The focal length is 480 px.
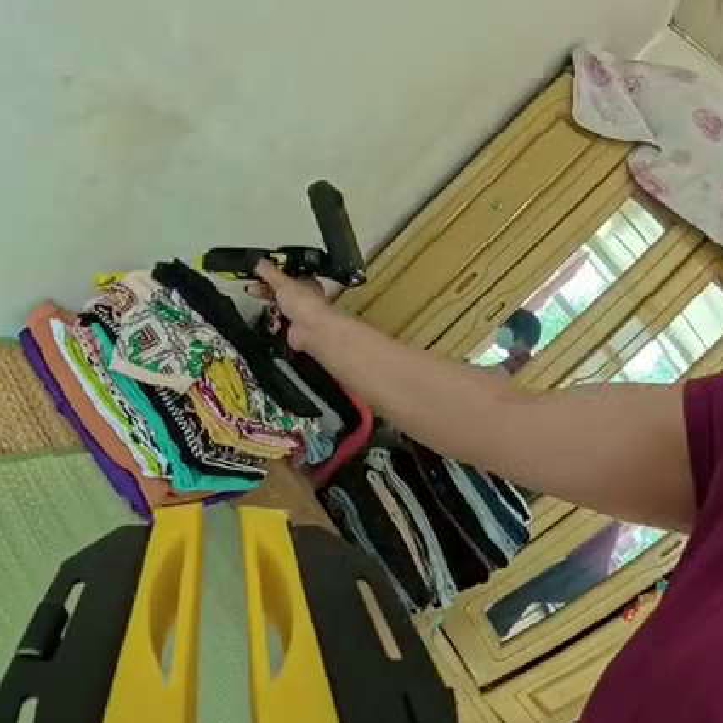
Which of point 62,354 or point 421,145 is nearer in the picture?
point 62,354

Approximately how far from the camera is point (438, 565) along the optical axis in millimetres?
1540

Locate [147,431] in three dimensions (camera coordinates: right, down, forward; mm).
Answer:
(-437, 128, 916)

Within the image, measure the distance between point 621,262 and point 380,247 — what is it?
110.0cm

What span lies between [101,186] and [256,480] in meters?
0.82

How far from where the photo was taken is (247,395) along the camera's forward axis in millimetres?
895

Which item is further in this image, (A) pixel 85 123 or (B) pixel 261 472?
(B) pixel 261 472

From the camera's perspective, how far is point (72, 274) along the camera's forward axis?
107.2 cm

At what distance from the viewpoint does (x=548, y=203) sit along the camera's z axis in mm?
2112

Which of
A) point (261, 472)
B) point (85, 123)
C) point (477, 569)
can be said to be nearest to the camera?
point (85, 123)

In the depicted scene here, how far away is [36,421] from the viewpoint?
2.839 ft

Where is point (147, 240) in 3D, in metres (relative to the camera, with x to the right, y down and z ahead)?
(-0.540, -0.350, 1.211)

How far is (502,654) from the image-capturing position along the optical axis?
2116mm

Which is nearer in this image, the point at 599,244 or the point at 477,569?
the point at 477,569

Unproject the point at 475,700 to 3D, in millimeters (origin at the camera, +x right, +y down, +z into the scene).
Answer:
(716, 1684, 2107)

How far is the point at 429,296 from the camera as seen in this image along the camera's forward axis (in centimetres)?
231.4

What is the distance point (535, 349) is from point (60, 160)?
1.94 m

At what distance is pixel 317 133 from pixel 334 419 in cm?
94.0

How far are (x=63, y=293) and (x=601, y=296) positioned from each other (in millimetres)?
2053

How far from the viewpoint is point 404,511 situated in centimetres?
160.2

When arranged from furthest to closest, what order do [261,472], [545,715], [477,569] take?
[545,715] → [477,569] → [261,472]

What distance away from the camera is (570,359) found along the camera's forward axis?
84.09 inches

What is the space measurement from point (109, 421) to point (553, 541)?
2.06 m
